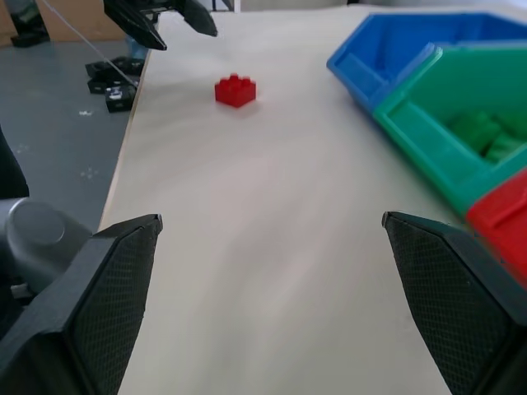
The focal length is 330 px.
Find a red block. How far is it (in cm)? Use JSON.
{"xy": [235, 90], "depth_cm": 33.0}
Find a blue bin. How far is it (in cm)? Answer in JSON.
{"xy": [390, 44], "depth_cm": 35.0}
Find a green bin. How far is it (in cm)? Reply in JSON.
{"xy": [456, 117], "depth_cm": 27.5}
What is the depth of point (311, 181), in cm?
24.9
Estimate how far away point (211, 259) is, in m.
0.19
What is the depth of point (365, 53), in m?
0.35
